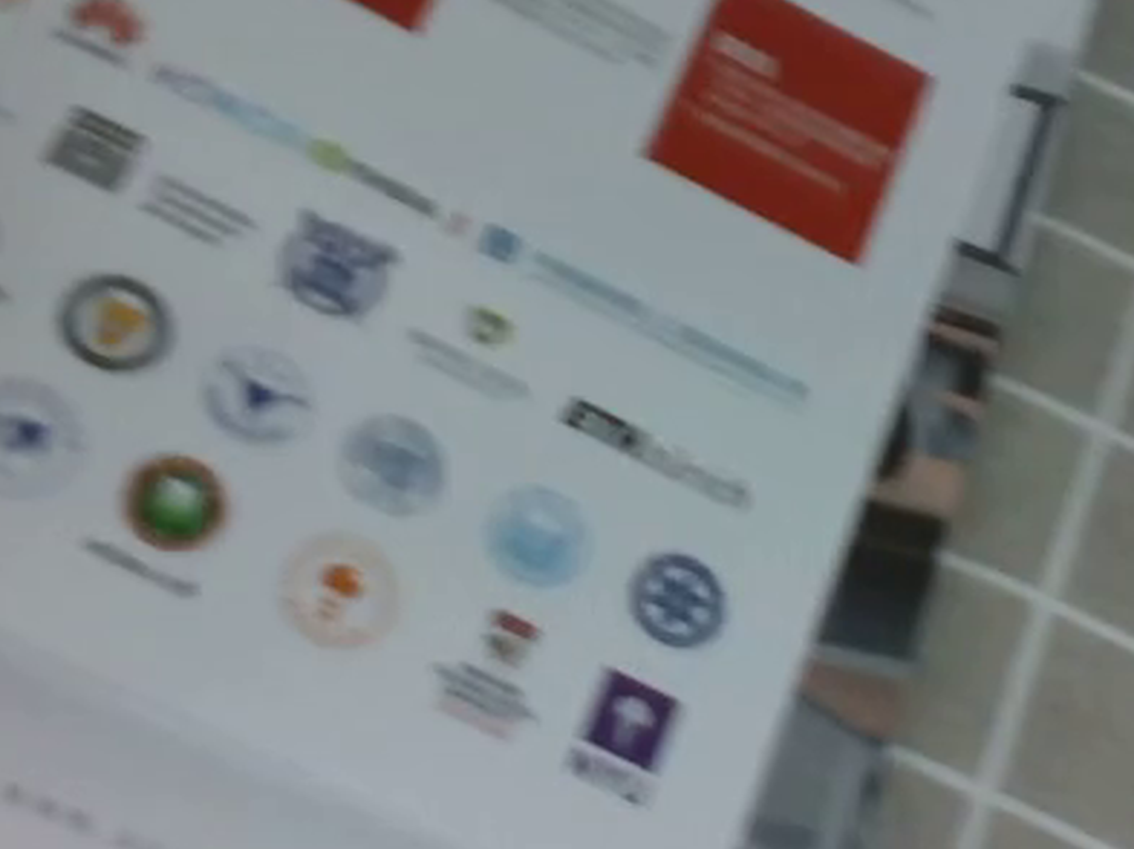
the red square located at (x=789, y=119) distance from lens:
35.6 centimeters.
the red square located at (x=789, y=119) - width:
4.6 centimeters.
